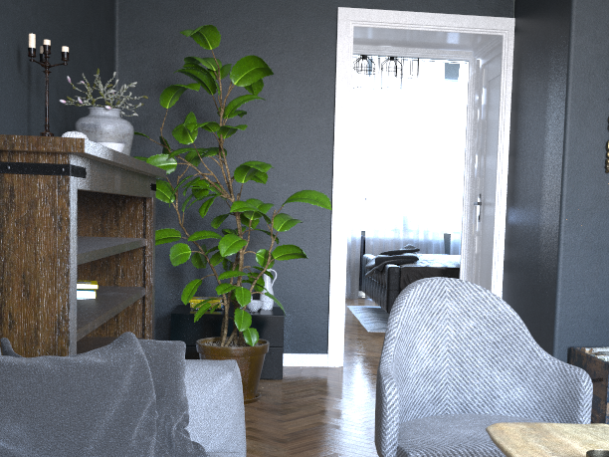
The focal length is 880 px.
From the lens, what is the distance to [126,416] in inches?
69.9

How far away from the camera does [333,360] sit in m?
5.68

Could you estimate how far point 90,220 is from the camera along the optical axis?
168 inches

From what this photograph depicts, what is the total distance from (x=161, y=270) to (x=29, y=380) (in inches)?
159

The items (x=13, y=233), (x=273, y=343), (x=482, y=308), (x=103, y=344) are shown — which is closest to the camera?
(x=13, y=233)

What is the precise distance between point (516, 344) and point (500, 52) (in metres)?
3.86

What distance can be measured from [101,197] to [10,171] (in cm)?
181

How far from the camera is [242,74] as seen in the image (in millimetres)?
4512

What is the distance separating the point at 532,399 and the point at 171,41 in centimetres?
381

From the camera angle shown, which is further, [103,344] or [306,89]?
[306,89]

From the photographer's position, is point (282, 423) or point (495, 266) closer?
point (282, 423)

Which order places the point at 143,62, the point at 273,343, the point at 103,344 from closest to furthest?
the point at 103,344, the point at 273,343, the point at 143,62

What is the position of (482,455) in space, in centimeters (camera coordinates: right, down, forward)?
(46, 59, 222)

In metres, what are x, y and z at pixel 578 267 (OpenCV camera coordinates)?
(1.46, 0.20, 4.62)

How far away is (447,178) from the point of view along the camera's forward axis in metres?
10.7

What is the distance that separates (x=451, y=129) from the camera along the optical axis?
1073cm

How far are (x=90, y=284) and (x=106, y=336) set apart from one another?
687 millimetres

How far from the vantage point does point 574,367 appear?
247 centimetres

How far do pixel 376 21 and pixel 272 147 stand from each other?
1031 mm

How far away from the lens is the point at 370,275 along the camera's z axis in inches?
324

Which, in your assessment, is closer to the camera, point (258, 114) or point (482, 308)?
point (482, 308)

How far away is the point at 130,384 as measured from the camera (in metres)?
1.84

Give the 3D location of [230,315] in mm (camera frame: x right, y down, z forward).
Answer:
(-429, 505, 5157)
